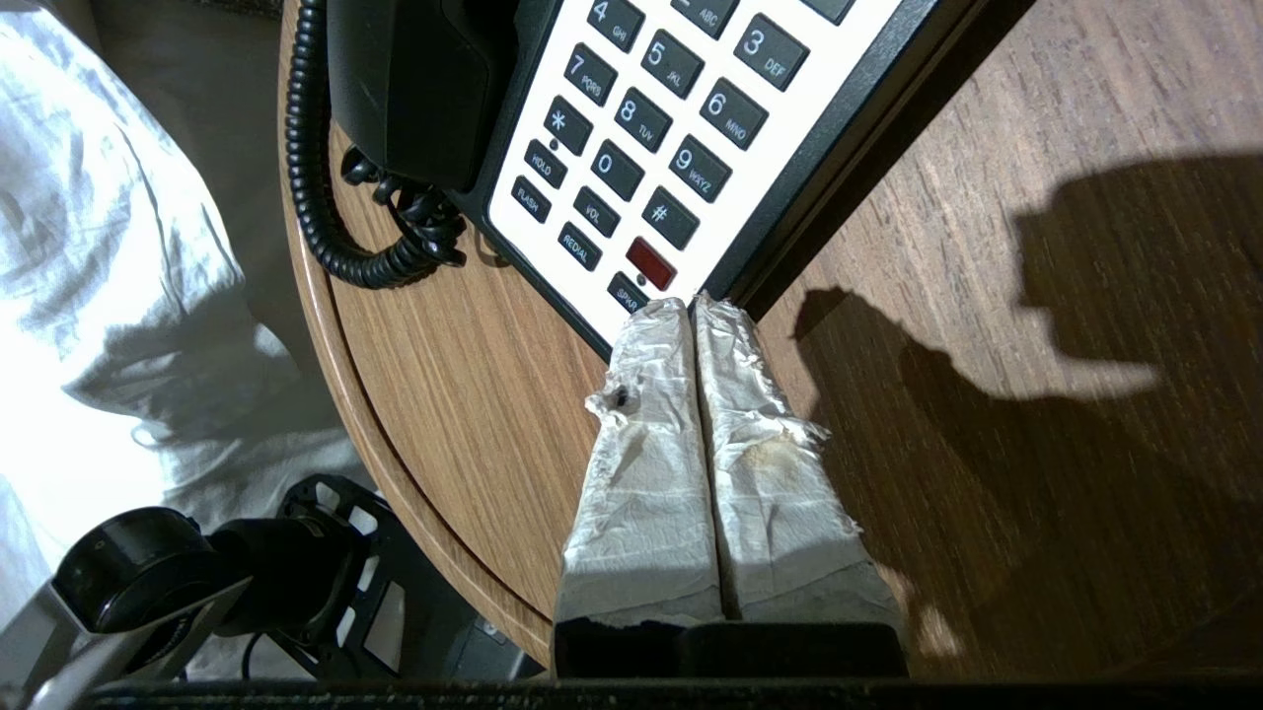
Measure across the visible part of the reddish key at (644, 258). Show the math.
Actual size ≈ 1.5 cm
Opposite edges: (630, 245), (670, 282)
Size in the image = √((670 - 630)² + (282 - 245)²) = 54 px
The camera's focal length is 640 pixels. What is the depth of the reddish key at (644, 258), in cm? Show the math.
Depth = focal length × actual size / size in the image = 640 × 1.5 / 54 = 17.8 cm
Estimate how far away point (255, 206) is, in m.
0.47
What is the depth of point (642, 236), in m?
0.17
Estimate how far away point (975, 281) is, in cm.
15.3
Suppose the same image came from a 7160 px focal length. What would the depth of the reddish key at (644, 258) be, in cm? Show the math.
Depth = focal length × actual size / size in the image = 7160 × 1.5 / 54 = 198.9 cm
